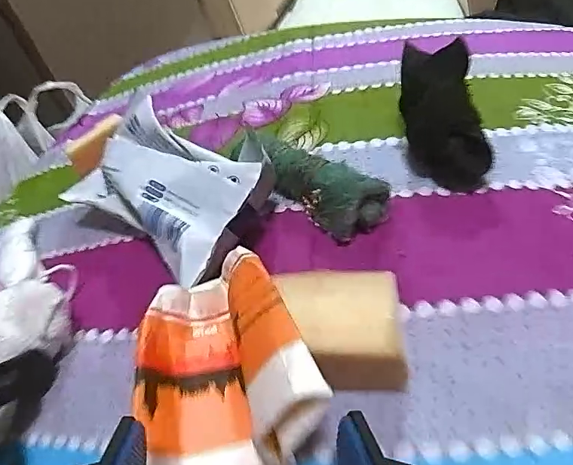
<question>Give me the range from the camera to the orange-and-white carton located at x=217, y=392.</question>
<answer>0.144 m.</answer>
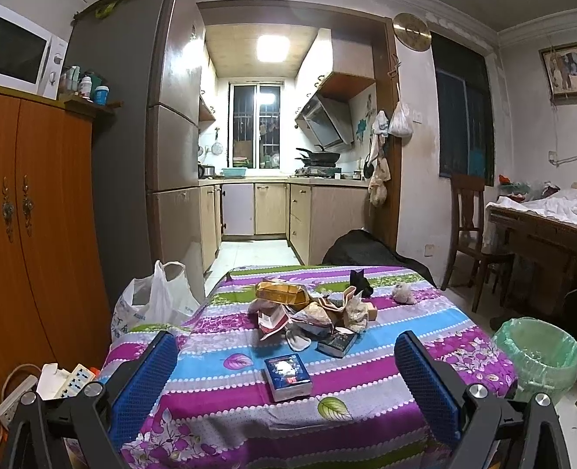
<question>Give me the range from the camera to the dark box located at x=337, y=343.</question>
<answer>0.413 m.</answer>
